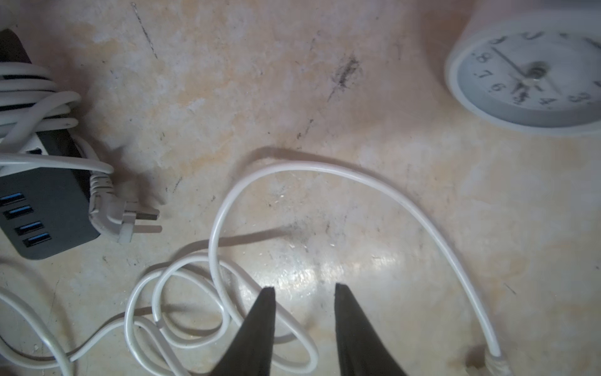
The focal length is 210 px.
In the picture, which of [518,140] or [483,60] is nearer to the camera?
[483,60]

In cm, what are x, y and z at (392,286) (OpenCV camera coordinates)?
(8.0, 8.4, 18.6)

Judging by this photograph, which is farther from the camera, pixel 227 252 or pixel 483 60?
pixel 227 252

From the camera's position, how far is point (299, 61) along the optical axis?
0.536ft

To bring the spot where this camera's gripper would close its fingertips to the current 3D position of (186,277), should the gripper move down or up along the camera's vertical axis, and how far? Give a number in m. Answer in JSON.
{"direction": "down", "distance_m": 0.031}

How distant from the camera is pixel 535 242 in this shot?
16.7cm

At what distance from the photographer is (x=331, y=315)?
198 millimetres

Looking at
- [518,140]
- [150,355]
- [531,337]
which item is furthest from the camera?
[150,355]

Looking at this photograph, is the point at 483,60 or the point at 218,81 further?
the point at 218,81

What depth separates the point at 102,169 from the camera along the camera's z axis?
0.552 feet

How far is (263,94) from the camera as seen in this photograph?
17.1cm

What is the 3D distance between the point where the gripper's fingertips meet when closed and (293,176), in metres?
0.102

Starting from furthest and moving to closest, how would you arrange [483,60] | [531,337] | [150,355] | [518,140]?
[150,355] > [531,337] > [518,140] > [483,60]

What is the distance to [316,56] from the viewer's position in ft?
0.529

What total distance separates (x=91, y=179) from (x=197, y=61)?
0.126 m

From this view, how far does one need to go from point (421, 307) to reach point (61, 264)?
0.364 m

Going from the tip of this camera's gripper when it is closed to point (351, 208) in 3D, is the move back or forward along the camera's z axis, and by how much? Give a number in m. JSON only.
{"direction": "forward", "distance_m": 0.083}

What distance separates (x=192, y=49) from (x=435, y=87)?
19.2 cm

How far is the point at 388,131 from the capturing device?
16.5 centimetres

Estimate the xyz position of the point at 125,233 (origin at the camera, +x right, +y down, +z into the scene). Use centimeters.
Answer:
(-14.2, 3.6, 16.8)

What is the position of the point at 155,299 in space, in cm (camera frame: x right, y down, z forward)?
(-14.4, 10.4, 20.5)

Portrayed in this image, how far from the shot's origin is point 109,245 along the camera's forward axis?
0.213 meters

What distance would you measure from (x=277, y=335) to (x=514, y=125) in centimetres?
24.9

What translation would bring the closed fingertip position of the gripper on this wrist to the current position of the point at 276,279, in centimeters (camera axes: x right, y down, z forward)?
(-2.5, 3.3, 10.3)

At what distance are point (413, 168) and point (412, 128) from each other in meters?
0.029

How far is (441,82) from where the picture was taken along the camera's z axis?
155 millimetres

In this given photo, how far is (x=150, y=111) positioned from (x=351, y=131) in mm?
174
